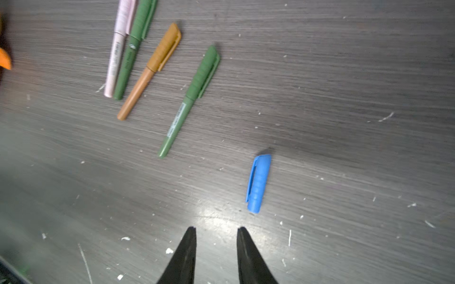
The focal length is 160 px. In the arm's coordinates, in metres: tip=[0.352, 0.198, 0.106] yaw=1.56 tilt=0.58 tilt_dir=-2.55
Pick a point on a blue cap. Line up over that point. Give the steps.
Blue cap: pixel (258, 183)
Going straight down, the gripper lands at: (243, 191)
Gap right in the picture ≈ 0.017 m
Gap up in the picture ≈ 0.012 m
Picture right, in the arm's axes = (cos(yaw), sin(yaw)) = (cos(1.56), sin(1.56)) = (0.011, 1.000)
Picture up, in the arm's axes = (-sin(yaw), cos(yaw)) = (-1.000, 0.011)
Move = gap right × picture right + gap up × picture up = 0.017 × (0.011, 1.000) + 0.012 × (-1.000, 0.011) = (-0.012, 0.017) m
New position = tip + move = (0.352, 0.198) + (-0.012, 0.017) = (0.340, 0.215) m
Distance to move = √((-0.012)² + 0.017²) = 0.021 m
Lined up before moving (within 0.02 m)? 0.021 ≥ 0.02, so no
